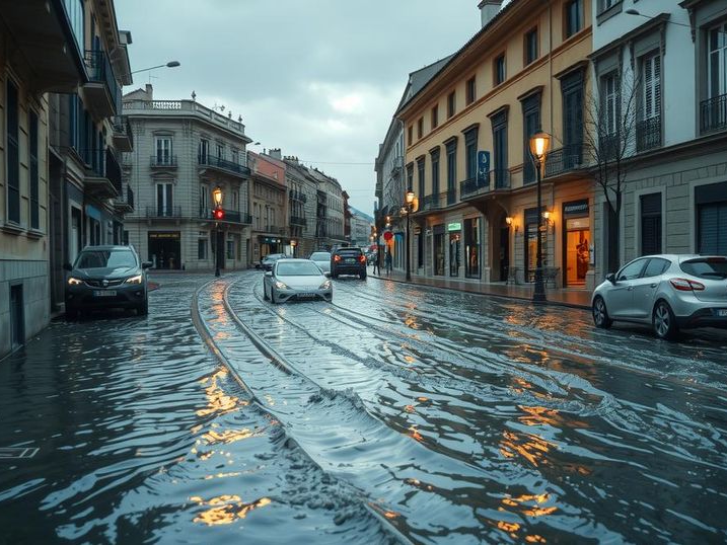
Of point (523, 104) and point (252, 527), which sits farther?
point (523, 104)

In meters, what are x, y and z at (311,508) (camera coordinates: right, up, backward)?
(-0.28, -1.27, -3.77)

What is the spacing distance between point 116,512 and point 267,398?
9.43 ft

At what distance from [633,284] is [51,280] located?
585 inches

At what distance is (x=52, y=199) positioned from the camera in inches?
790

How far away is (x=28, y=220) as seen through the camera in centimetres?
1219

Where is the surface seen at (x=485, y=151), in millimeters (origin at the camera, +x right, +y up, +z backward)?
(6015, 5975, -33760)

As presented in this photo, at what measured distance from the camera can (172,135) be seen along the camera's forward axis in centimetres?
6172

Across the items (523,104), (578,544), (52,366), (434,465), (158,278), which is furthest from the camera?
(158,278)

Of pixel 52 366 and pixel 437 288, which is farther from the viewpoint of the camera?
pixel 437 288

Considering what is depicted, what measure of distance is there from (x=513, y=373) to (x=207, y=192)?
196ft

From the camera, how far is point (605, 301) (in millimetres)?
13249

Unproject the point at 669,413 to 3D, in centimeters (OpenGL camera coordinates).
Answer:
(263, -122, -575)

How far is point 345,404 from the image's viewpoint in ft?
20.7

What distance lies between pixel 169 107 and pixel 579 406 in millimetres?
60788

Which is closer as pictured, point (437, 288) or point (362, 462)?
point (362, 462)

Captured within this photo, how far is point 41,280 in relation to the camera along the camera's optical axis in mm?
13087

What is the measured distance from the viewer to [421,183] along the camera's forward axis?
1840 inches

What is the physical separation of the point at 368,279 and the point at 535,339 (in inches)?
1217

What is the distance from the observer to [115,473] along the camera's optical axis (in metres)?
4.54

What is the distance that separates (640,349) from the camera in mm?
9909

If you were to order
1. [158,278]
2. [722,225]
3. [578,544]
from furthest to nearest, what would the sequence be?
[158,278] → [722,225] → [578,544]

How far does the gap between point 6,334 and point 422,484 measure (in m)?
7.87
